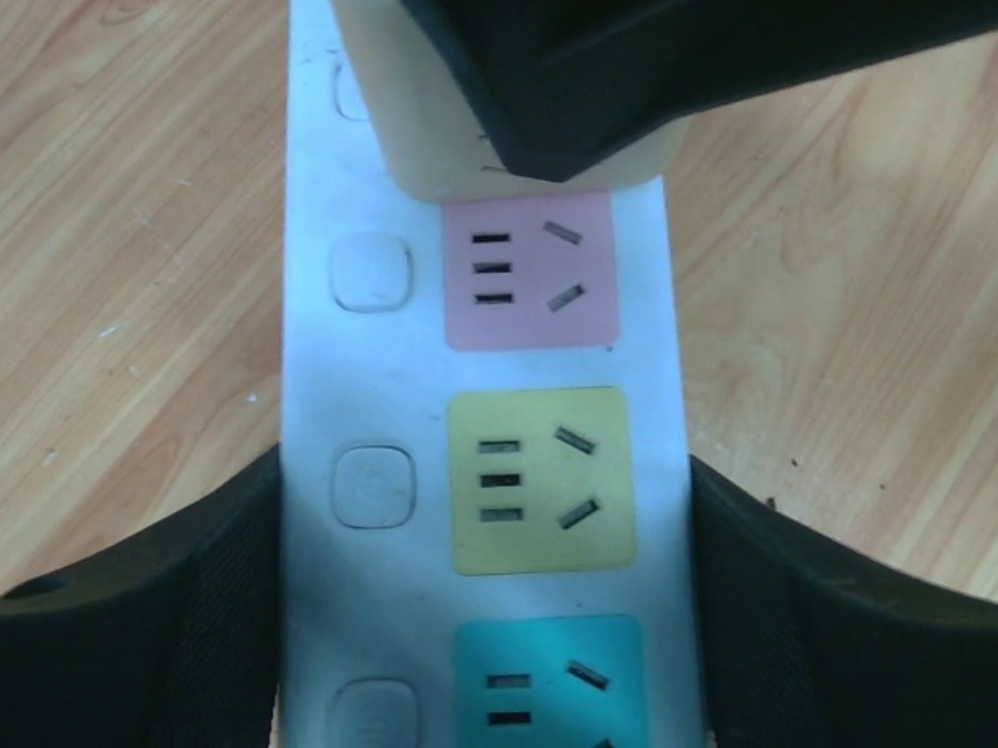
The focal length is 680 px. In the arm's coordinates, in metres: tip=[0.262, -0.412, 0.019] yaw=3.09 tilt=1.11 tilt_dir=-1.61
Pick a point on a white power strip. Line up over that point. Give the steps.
White power strip: pixel (506, 653)
Where the gripper would land: (502, 464)
Offset right in the image ≈ 0.002 m
Offset up in the image ≈ -0.036 m
Image right, in the arm's axes = (cos(yaw), sin(yaw)) = (cos(3.09), sin(3.09)) = (-0.999, 0.052)
Image up, in the arm's axes = (-sin(yaw), cos(yaw)) = (-0.052, -0.999)
Move = offset right × image right + offset up × image up = 0.002 × (-0.999, 0.052) + (-0.036) × (-0.052, -0.999) = (0.000, 0.036) m
Goal = tip + move = (0.262, -0.412) + (0.000, 0.036) = (0.262, -0.376) m
Distance to move = √(0.000² + 0.036²) = 0.036 m
Lined up already (within 0.02 m)? 0.036 ≥ 0.02, so no
